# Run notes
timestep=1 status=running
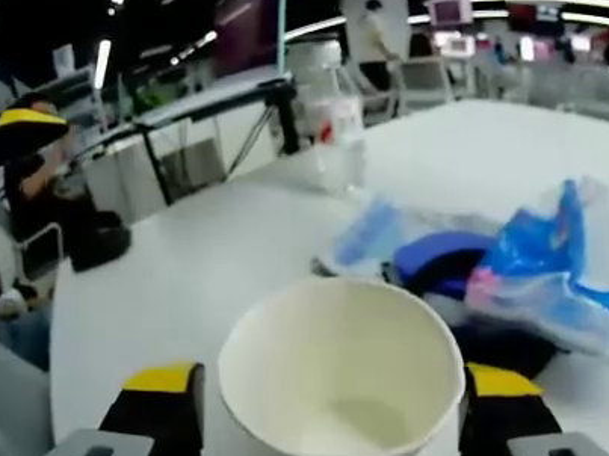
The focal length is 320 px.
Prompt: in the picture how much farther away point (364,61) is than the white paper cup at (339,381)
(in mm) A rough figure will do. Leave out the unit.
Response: 2751

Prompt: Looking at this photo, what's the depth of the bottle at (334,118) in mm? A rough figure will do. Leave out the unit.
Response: 340

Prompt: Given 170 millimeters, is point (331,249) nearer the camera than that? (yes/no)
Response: no

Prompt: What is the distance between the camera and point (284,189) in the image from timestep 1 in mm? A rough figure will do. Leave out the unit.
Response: 439

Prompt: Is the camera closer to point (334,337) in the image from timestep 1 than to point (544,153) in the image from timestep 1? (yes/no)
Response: yes

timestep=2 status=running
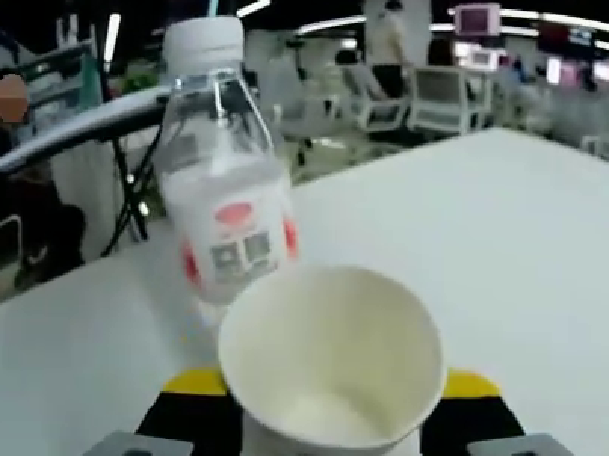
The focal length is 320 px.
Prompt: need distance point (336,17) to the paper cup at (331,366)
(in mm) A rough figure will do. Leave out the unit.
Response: 5248

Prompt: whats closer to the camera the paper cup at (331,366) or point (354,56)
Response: paper cup at (331,366)

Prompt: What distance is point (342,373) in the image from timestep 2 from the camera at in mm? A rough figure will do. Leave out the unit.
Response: 116

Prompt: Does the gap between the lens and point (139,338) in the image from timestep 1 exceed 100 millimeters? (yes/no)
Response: yes

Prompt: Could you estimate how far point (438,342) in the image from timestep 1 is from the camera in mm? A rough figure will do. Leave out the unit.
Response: 90

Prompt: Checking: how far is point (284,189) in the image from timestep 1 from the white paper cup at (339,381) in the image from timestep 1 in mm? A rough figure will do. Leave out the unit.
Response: 340

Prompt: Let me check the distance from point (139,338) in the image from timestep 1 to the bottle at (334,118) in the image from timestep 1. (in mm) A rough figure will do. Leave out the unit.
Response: 292

